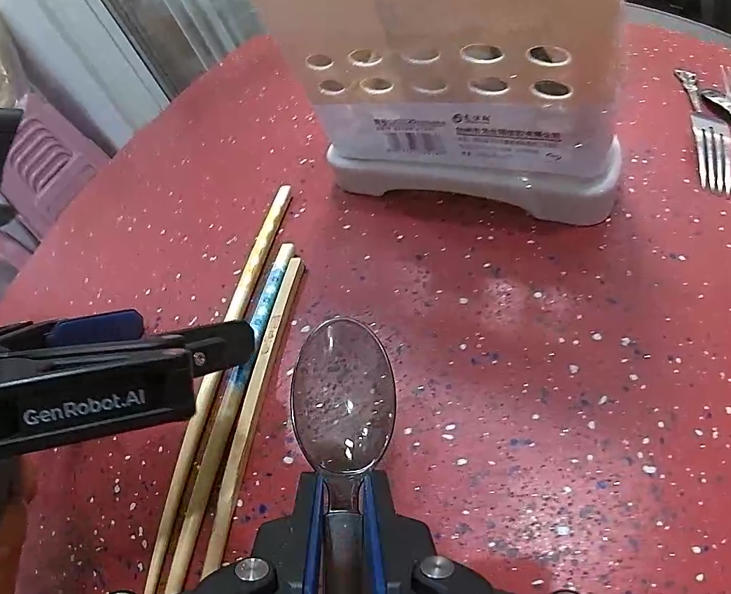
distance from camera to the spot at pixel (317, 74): 18.0 cm.
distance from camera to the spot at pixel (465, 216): 20.4 cm.
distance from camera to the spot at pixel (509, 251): 18.4 cm.
